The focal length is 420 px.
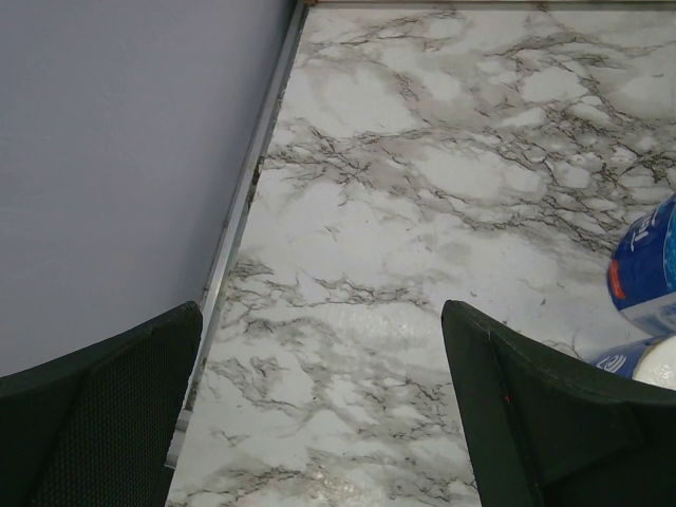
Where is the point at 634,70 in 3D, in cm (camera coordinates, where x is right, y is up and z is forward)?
(27.2, 17.6, 38.1)

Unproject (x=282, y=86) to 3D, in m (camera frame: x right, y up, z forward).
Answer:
(-0.065, 0.191, 0.454)

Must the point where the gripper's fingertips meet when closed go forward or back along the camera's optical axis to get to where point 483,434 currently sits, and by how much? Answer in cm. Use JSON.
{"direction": "back", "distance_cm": 4.0}

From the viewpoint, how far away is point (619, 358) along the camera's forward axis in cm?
25.0

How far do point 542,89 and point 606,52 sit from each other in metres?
0.071

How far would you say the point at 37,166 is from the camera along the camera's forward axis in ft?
0.761

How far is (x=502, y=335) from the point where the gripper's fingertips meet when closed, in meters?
0.065

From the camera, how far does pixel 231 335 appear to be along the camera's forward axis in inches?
14.64

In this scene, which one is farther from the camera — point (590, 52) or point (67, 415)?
point (590, 52)

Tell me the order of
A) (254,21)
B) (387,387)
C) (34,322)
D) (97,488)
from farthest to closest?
1. (254,21)
2. (387,387)
3. (34,322)
4. (97,488)

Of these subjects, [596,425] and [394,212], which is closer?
[596,425]

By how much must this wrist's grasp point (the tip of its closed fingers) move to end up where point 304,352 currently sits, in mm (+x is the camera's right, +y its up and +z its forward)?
(-25, -61, 207)

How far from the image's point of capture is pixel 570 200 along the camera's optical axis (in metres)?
0.356

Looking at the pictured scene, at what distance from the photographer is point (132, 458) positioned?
0.099 meters

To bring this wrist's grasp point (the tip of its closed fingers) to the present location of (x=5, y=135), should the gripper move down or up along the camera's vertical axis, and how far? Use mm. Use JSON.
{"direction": "up", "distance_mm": 82}

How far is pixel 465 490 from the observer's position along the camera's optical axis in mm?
306

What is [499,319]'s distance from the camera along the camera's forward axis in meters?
0.337

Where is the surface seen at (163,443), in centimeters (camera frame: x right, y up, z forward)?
(-5.0, -5.2, 11.6)

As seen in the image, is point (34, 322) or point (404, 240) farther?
point (404, 240)

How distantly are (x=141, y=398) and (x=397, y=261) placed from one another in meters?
0.283

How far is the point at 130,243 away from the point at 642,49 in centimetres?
48.8

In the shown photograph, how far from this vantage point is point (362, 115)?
0.415 metres

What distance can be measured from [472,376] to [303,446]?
25.7cm

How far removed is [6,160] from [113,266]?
108mm

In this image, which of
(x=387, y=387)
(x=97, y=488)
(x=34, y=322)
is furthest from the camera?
(x=387, y=387)

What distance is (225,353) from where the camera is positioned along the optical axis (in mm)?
368

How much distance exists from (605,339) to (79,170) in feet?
1.296
